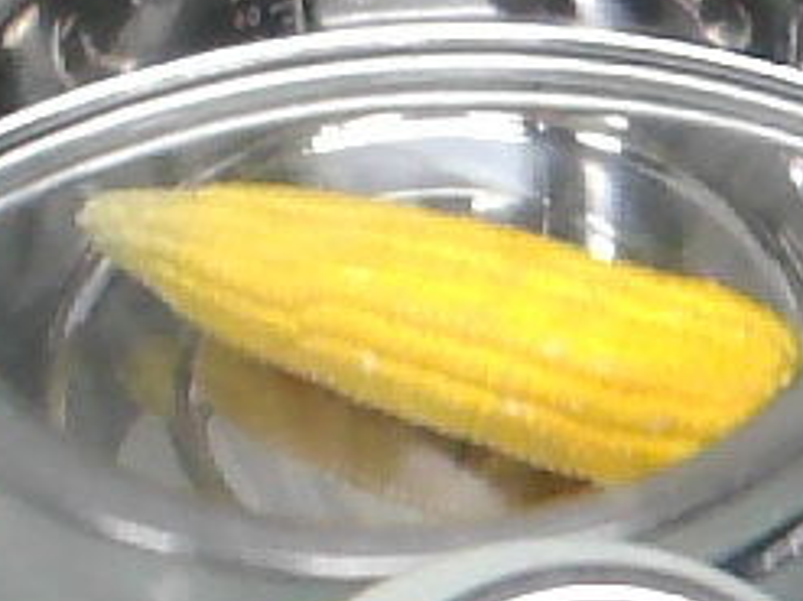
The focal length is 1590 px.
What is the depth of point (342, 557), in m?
0.27
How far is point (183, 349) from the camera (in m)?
0.36
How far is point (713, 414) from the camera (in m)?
0.32
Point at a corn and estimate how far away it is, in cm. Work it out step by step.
Location: (534, 349)
Edges: (407, 416), (460, 218)
Size in pixels = √((460 − 407)² + (416 − 218)²) = 205 px
Real size ≈ 4.5 cm
Distance from the camera = focal length × real size ÷ size in pixels = 1590 × 4.5 ÷ 205 = 34.9 cm
